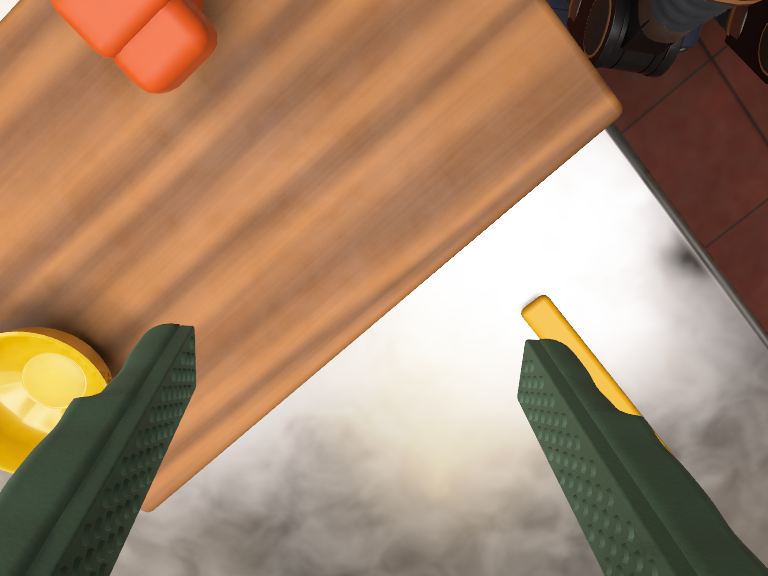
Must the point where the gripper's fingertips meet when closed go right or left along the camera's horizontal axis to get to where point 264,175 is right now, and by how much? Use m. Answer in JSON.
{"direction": "left", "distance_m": 0.082}

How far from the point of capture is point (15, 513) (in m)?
0.09

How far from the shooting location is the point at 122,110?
0.47 meters

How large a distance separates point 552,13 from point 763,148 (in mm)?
1217

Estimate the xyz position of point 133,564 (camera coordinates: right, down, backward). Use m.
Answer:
(-0.238, 0.262, -0.637)

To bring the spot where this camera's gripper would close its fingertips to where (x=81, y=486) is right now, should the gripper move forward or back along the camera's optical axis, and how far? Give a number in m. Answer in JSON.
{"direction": "back", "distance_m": 0.067}

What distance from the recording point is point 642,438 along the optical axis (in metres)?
0.12

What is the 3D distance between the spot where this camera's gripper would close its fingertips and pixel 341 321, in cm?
37.0

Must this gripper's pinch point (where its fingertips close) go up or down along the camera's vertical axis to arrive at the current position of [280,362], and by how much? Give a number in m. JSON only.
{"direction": "down", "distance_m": 0.042}

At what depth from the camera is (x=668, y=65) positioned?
0.91 metres

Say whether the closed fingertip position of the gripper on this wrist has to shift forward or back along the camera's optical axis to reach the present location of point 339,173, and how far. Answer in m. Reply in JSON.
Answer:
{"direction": "forward", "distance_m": 0.331}

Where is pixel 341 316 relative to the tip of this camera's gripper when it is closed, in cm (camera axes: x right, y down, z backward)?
(-2.8, 0.4, -36.7)

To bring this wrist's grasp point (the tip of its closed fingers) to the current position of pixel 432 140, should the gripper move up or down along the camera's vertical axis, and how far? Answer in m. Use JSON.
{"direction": "up", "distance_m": 0.127}

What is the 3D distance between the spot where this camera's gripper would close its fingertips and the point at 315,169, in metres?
0.35

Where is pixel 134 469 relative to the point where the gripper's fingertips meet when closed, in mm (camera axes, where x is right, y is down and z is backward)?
(-37, 12, 52)

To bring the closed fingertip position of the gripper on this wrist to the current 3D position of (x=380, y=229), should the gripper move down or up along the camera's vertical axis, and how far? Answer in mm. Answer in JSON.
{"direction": "up", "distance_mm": 63}

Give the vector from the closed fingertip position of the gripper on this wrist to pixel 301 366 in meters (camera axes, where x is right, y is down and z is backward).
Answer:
(-0.061, 0.045, -0.380)

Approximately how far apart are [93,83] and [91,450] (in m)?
0.43

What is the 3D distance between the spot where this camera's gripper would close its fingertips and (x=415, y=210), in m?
0.35

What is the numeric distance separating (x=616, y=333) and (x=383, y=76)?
29.9 centimetres
